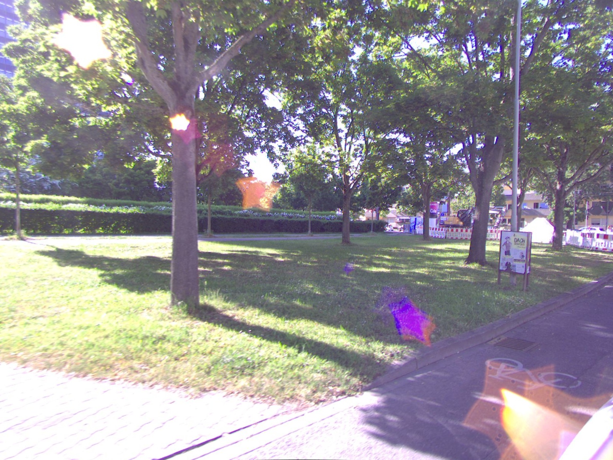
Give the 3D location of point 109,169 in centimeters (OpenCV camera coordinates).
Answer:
(-519, -153, 995)

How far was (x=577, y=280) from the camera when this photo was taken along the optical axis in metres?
9.68

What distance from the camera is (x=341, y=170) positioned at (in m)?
20.3

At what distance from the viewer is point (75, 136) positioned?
10418mm

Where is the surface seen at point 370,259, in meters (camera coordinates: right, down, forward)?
(2.32, 1.03, 13.82)

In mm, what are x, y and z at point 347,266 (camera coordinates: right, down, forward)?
(1262, 1087, 11759)

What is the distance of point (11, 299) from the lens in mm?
6056

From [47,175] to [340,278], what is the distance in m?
8.49

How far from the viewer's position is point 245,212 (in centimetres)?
3892

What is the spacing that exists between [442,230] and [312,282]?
33043mm

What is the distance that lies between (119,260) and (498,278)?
1086 centimetres

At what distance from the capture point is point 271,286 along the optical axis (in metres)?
7.94

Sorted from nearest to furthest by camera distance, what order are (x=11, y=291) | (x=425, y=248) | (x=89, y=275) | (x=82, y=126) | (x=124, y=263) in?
(x=11, y=291), (x=89, y=275), (x=82, y=126), (x=124, y=263), (x=425, y=248)

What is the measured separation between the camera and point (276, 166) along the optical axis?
22.9 meters

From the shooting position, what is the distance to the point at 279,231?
33781mm

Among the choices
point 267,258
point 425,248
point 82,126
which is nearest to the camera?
point 82,126

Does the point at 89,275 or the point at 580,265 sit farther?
the point at 580,265

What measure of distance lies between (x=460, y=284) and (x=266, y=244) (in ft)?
42.6

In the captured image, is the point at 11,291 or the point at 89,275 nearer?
the point at 11,291

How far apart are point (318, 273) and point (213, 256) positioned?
5.39 m

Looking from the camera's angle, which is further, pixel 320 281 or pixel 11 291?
pixel 320 281

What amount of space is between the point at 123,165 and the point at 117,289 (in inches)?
177

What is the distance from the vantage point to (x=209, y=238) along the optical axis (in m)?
22.8
